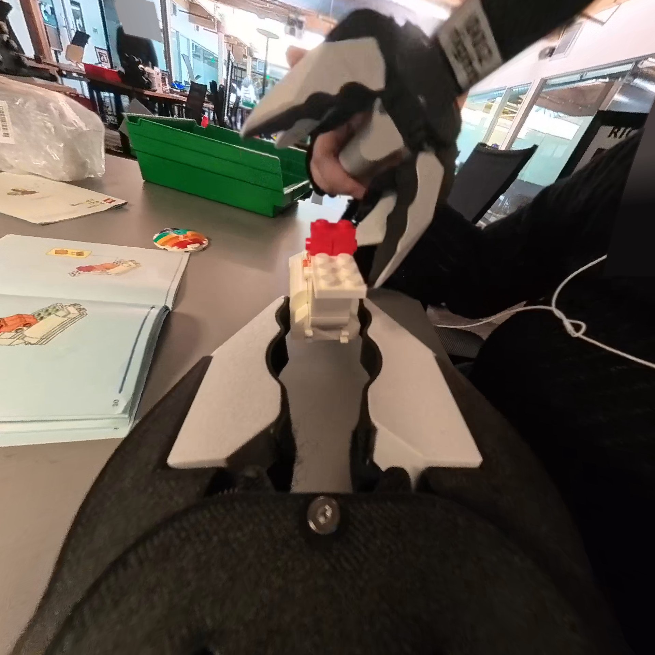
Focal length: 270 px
foreground pick, the point at <10, 338> vs the point at <261, 355>	The point at <261, 355>.
closest to lens, the point at <573, 273> or the point at <267, 47>	The point at <573, 273>.
camera-to-point at <226, 149> distance	45.8 centimeters.
depth diff the point at <525, 114> - the point at <644, 453>	452.0 centimeters.
the point at <10, 338> / the point at <261, 355> distance	18.2 centimeters.
the point at <267, 47> → the point at <644, 453> length	706.4 centimeters.
